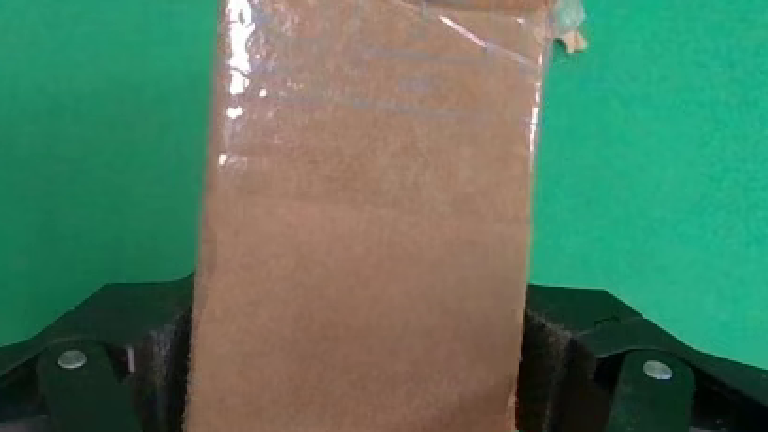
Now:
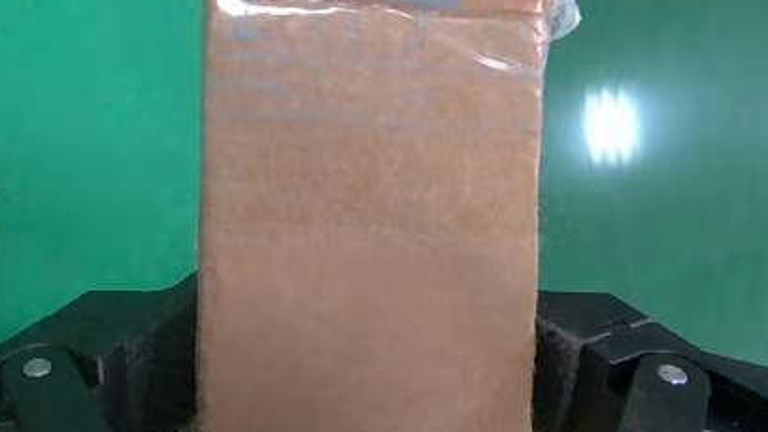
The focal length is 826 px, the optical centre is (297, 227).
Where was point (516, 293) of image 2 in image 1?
moved
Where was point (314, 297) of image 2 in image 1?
moved
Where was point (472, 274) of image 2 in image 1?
moved
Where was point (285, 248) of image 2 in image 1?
moved
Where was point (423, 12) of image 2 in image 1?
moved
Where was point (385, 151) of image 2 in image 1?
moved
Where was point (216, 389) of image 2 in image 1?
moved
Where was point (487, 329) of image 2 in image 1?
moved
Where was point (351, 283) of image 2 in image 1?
moved
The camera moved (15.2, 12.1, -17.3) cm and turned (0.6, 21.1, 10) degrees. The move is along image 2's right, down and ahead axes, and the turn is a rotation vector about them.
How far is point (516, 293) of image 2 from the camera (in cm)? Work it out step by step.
Match in image 1: it moved, so can't triangulate
Depth ~ 12.6 cm
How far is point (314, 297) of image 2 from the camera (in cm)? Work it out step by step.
Match in image 1: it moved, so can't triangulate
Depth ~ 12.3 cm
